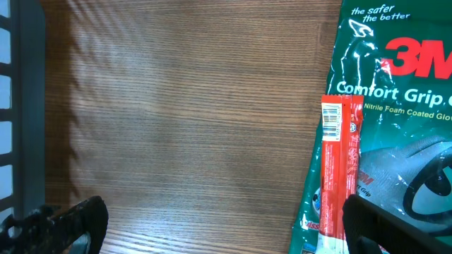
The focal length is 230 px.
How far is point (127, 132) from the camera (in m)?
0.229
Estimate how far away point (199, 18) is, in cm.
21.6
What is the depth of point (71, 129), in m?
0.235
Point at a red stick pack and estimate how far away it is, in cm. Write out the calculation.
Location: (341, 106)
Endpoints: (321, 174), (357, 175)
Apparent size = sqrt((357 - 321)**2 + (175 - 174)**2) = 36 px
Actual size ~ 2.9 cm
Distance = focal length * actual size / apparent size = 230 * 2.9 / 36 = 18.5 cm
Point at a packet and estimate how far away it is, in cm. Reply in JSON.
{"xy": [391, 61], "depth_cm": 18.1}
